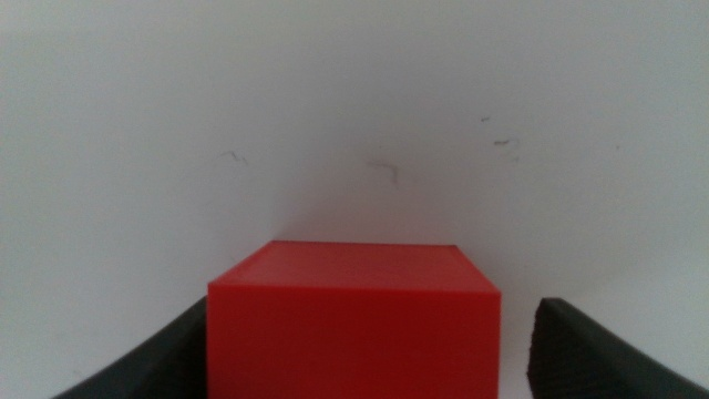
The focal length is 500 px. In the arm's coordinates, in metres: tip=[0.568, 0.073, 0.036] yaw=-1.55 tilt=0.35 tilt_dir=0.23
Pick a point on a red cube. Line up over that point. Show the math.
Red cube: pixel (346, 320)
Spot straight below the gripper: (382, 332)
Error right in the picture ≈ -0.006 m
Error up in the picture ≈ 0.009 m
Picture right, in the arm's axes = (cos(yaw), sin(yaw)) = (cos(-1.55), sin(-1.55)) = (0.021, -1.000)
Picture up, in the arm's axes = (-sin(yaw), cos(yaw)) = (1.000, 0.021)
Move = error right × picture right + error up × picture up = -0.006 × (0.021, -1.000) + 0.009 × (1.000, 0.021) = (0.009, 0.006) m
New position = tip + move = (0.568, 0.073) + (0.009, 0.006) = (0.577, 0.079) m
Length of the move = √(0.009² + 0.006²) = 0.011 m
Lined up before moving (within 0.02 m)? 0.011 < 0.02, so yes
